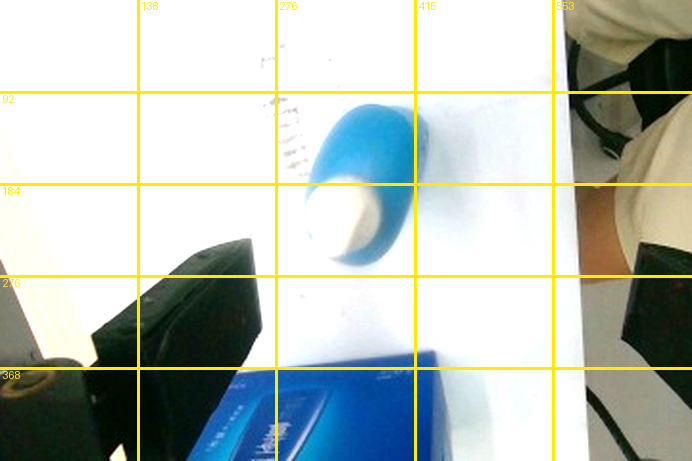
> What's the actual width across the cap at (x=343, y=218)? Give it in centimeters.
approx. 3.3 cm
